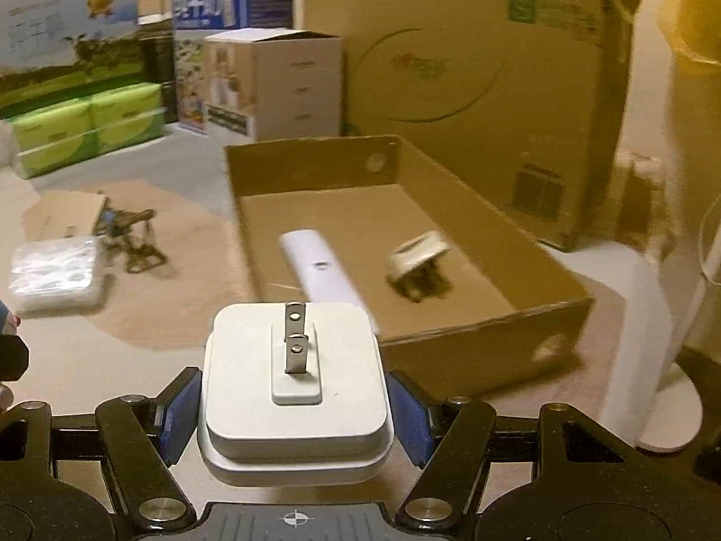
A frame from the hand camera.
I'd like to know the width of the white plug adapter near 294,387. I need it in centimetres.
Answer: 4.9 centimetres.
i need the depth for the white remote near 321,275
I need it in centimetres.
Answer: 36.0 centimetres.
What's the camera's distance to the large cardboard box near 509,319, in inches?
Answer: 9.2 inches.
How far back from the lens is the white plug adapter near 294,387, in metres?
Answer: 0.115 metres.
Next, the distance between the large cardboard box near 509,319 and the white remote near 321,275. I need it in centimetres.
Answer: 16.2 centimetres.
